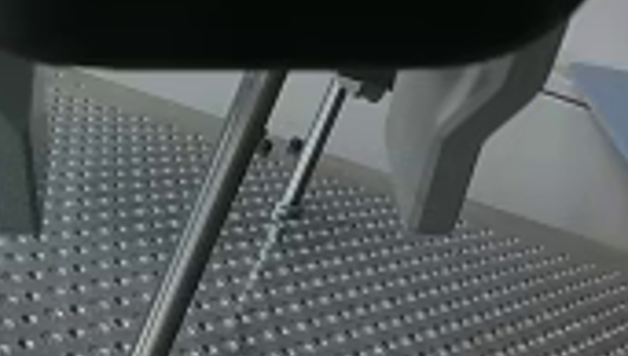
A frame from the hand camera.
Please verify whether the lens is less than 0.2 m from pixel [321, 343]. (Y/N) N.
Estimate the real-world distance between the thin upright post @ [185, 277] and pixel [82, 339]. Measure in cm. 12.4 cm.
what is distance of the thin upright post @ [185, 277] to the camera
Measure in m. 0.337 m.
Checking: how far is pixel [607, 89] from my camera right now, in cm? 138.1 cm.
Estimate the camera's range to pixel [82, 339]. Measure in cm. 44.3 cm.
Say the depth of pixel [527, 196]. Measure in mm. 1389 mm.
